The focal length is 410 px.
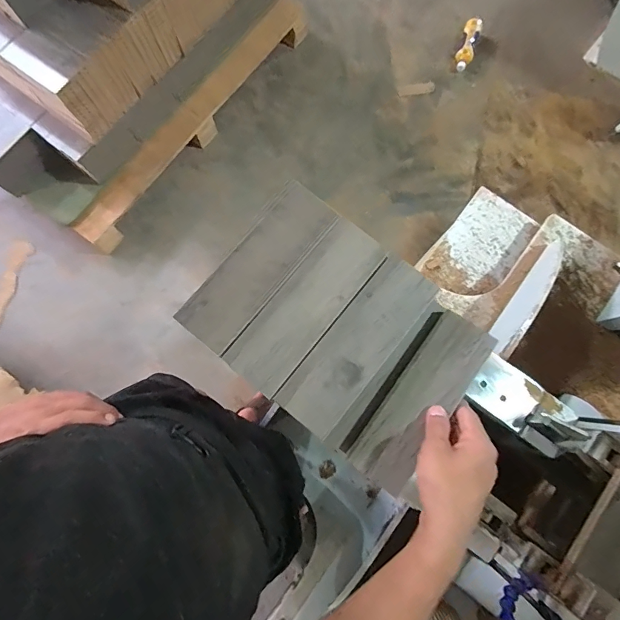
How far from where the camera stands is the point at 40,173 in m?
1.317

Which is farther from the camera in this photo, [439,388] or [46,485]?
[439,388]

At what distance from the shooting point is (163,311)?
1.349 metres

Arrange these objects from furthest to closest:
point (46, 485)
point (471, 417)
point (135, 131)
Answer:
point (135, 131) > point (471, 417) > point (46, 485)

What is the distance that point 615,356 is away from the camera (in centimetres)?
76.4

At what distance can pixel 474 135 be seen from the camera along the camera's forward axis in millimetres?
1479

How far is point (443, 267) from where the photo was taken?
87.8 centimetres

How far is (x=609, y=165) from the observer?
1523mm

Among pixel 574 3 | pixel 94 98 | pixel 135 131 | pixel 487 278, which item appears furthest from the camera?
pixel 574 3

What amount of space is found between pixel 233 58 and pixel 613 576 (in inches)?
63.46

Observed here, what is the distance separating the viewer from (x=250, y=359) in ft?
1.374

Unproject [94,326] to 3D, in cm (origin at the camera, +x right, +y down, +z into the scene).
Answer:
(-73.5, 5.6, 136.9)

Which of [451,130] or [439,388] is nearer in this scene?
[439,388]

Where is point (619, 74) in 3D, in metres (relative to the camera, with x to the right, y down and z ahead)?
(1.105, -0.842, 1.460)

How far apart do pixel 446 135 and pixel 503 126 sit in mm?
205

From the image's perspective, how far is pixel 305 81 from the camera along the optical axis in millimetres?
1469

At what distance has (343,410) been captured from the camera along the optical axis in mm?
416

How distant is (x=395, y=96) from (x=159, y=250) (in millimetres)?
1025

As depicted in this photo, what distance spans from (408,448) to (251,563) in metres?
0.189

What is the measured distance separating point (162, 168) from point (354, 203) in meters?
0.687

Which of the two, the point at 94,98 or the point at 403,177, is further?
the point at 403,177

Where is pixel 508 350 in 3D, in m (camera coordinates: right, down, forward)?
(0.326, 0.066, 0.672)

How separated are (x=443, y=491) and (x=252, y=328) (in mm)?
236
